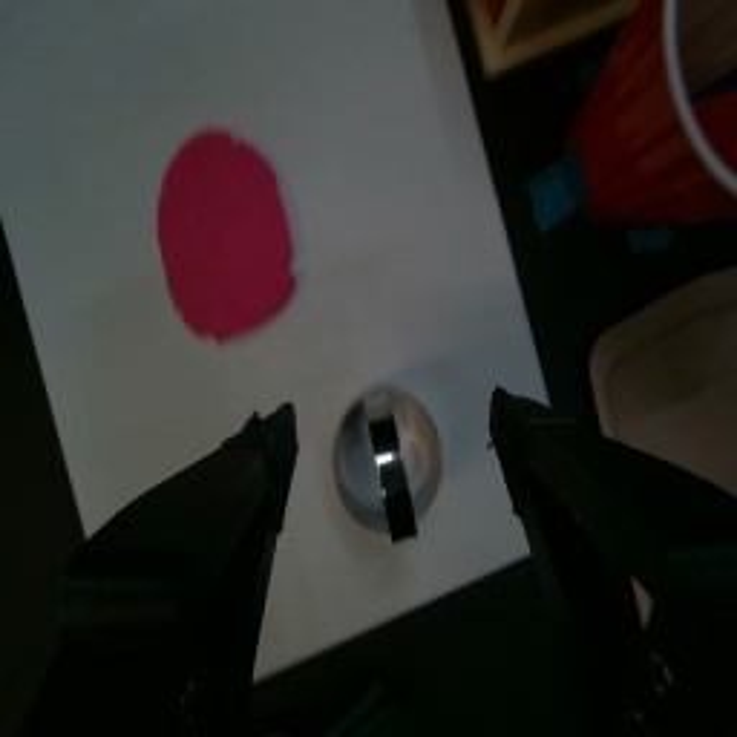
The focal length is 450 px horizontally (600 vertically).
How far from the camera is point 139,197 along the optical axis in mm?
302

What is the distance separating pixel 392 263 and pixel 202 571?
0.770 feet

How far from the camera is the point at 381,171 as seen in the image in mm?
298

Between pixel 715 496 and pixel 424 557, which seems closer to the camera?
pixel 715 496

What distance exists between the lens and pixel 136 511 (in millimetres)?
87

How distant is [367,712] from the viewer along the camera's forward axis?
288mm

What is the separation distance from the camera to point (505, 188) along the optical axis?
0.295m

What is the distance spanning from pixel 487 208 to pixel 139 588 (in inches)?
10.84

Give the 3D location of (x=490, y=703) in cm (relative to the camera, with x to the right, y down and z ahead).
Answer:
(8.1, 16.1, 28.7)

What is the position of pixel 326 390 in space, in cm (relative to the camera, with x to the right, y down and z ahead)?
(-2.5, 1.0, 29.5)

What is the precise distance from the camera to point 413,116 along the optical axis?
0.982 feet

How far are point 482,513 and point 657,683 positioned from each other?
22.0cm

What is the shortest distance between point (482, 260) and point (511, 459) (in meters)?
0.183

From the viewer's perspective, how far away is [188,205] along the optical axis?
300 mm

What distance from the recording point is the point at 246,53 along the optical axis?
303mm

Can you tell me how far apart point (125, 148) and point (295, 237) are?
12.6cm

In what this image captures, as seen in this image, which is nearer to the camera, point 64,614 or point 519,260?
point 64,614

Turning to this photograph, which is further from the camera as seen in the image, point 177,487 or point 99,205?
point 99,205

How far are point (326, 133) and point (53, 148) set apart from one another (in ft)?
0.613

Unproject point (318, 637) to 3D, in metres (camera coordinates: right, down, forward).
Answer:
(-0.031, 0.130, 0.290)

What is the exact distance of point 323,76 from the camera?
0.301m
